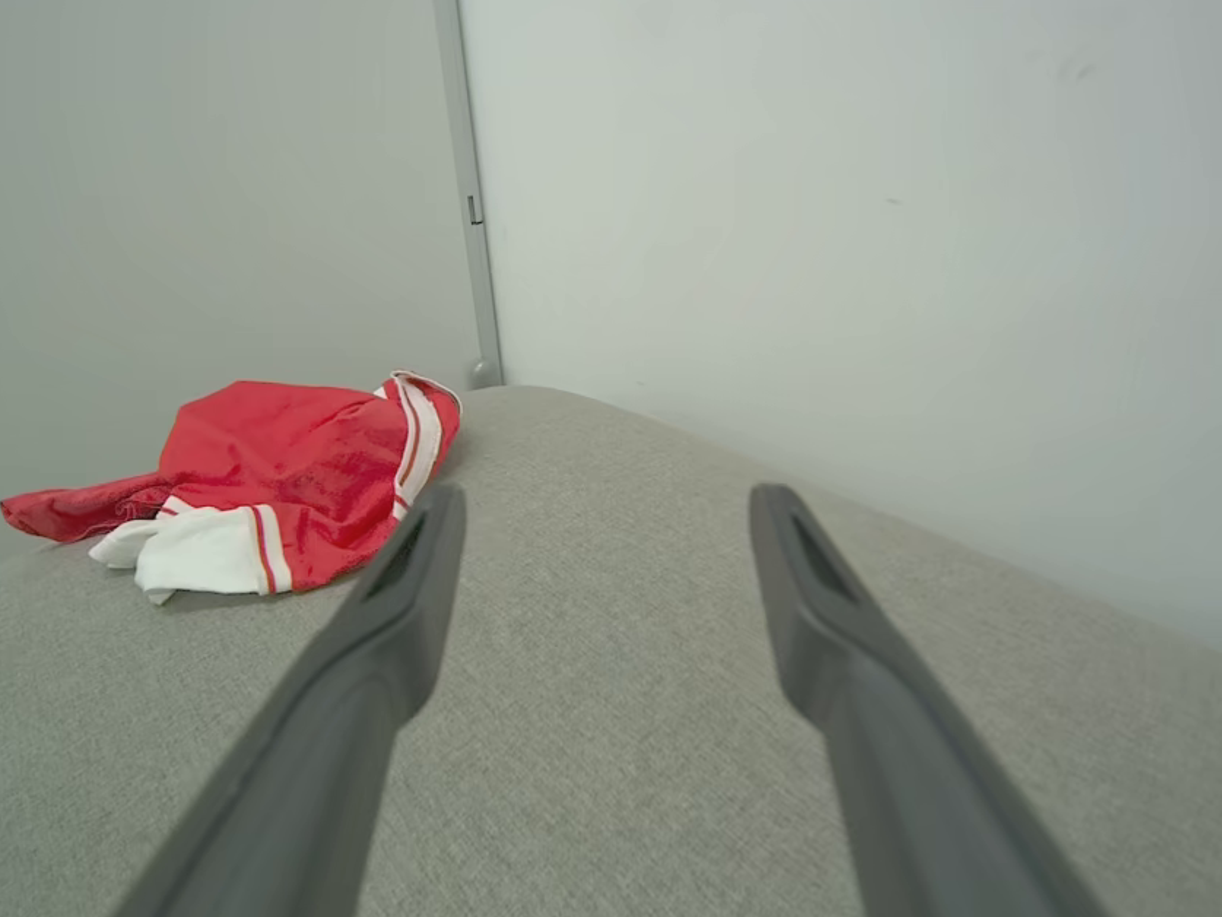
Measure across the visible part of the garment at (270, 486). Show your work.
Actual span ~ 27.9 cm
Endpoints: (2, 508), (431, 473)
Apparent span = sqrt((431 - 2)**2 + (508 - 473)**2) = 430 px
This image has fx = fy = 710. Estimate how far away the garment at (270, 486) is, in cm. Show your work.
Distance from the camera = focal length * actual span / apparent span = 710 * 27.9 / 430 = 46.1 cm
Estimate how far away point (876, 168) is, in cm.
53.7
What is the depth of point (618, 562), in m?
0.390
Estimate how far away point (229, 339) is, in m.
0.775
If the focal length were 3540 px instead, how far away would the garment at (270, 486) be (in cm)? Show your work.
Distance from the camera = focal length * actual span / apparent span = 3540 * 27.9 / 430 = 229.7 cm
